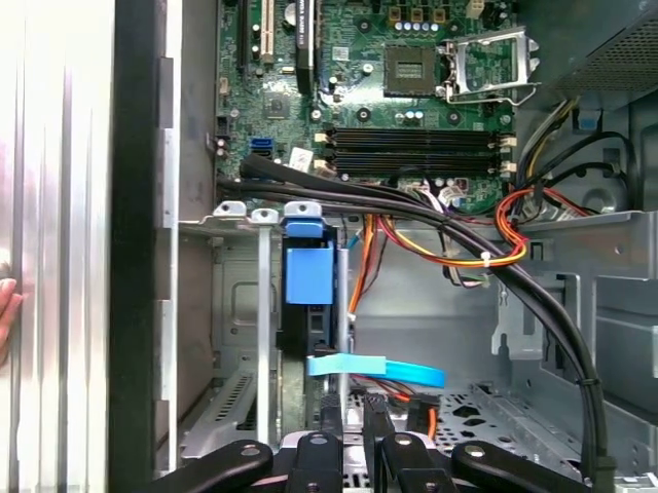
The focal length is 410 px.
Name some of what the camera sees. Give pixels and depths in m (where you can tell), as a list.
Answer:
- disk [309, 275]: 0.192 m
- light blue flat data cable [375, 368]

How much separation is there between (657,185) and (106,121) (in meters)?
0.460

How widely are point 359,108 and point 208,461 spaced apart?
297 millimetres

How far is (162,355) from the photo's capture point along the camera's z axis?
180mm

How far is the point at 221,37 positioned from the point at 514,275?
294mm

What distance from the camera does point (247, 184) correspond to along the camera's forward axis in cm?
27.8

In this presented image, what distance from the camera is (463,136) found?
335mm

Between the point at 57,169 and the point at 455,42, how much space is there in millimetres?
354

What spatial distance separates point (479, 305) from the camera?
356mm

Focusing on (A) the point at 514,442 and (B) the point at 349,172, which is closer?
(A) the point at 514,442

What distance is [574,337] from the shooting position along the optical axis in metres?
0.224

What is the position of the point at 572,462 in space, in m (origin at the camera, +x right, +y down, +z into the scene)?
(0.130, 0.114, 0.216)

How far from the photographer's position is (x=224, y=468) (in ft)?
0.317

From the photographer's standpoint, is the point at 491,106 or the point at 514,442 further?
the point at 491,106

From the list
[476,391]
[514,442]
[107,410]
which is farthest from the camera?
[476,391]

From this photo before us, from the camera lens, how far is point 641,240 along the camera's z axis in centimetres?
20.4

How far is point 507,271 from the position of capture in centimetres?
25.5

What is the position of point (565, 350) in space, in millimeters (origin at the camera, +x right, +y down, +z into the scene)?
(132, 55, 224)
